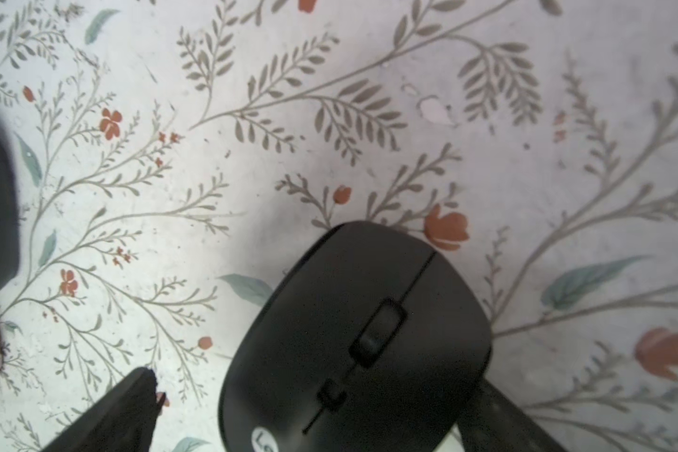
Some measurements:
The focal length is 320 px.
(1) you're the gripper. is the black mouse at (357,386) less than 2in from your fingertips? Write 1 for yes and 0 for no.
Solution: 1
